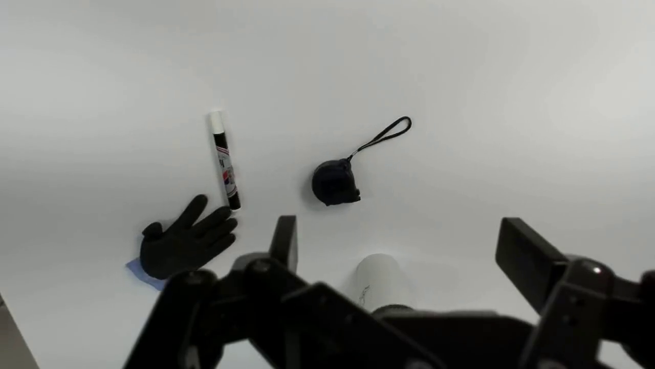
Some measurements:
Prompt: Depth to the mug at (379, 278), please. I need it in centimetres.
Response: The camera's distance to the mug at (379, 278) comes out to 53.8 cm.

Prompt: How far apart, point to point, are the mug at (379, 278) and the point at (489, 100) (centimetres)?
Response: The real-world distance between the mug at (379, 278) and the point at (489, 100) is approximately 29.1 cm.

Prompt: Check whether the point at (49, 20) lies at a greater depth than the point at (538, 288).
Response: yes

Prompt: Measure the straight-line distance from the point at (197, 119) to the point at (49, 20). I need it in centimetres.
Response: The 3D distance between the point at (197, 119) and the point at (49, 20) comes to 20.2 cm.

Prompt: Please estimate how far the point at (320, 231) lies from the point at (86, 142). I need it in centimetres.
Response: The real-world distance between the point at (320, 231) and the point at (86, 142) is approximately 35.4 cm.

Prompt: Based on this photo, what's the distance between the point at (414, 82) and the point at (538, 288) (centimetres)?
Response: The distance from the point at (414, 82) to the point at (538, 288) is 41.1 cm.

